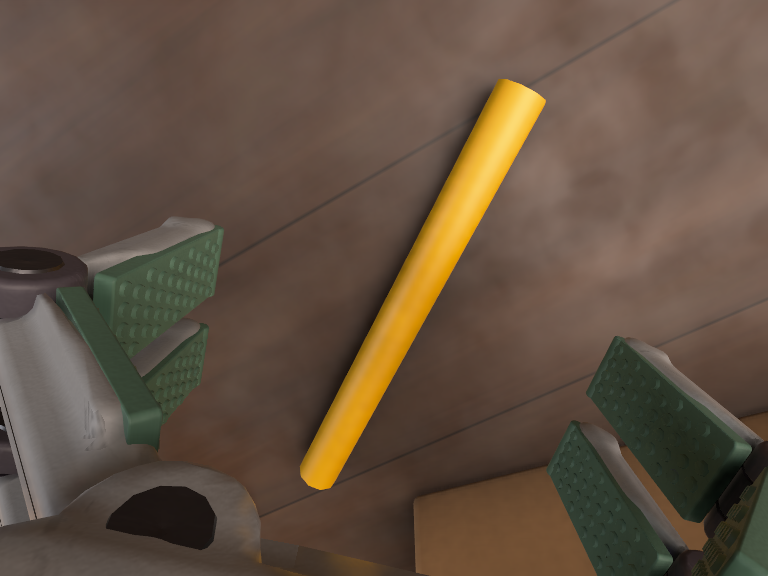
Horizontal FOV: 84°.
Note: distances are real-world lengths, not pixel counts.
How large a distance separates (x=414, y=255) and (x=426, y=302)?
18 millimetres

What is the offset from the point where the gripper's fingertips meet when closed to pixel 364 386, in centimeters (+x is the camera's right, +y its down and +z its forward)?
(-1.3, 1.9, 4.7)

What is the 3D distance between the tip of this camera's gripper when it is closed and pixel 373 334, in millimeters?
44

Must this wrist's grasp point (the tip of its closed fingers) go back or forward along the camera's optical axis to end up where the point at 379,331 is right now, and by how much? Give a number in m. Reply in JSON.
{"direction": "forward", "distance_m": 0.041}

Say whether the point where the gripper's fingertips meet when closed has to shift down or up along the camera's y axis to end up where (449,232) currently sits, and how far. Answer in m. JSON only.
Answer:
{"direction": "up", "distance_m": 0.041}

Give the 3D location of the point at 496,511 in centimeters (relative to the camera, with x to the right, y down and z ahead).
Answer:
(4.9, 9.8, 18.8)

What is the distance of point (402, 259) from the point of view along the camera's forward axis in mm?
174

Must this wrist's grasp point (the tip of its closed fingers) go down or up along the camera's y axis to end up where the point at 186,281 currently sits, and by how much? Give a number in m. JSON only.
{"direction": "up", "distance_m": 0.023}

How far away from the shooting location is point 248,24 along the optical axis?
148mm

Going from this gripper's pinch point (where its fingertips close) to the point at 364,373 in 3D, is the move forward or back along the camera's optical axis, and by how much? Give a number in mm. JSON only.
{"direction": "forward", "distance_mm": 46}

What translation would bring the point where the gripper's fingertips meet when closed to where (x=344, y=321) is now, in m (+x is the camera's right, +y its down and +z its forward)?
(-0.022, -0.007, 0.057)

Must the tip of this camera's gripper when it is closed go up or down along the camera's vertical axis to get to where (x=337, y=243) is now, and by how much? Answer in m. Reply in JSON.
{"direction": "up", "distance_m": 0.039}

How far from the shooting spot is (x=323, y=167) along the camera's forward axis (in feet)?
0.54

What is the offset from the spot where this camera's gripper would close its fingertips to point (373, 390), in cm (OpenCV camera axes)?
(-0.9, 2.1, 4.7)

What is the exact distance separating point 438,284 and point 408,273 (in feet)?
0.04

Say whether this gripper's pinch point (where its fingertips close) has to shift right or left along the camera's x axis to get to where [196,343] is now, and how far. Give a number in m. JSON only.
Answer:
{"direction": "left", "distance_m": 0.056}

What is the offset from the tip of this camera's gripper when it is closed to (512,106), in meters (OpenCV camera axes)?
(0.037, -0.079, 0.011)

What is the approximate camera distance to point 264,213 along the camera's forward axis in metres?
0.17

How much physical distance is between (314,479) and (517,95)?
0.17 metres

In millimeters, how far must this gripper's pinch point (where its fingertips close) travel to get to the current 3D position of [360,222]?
65
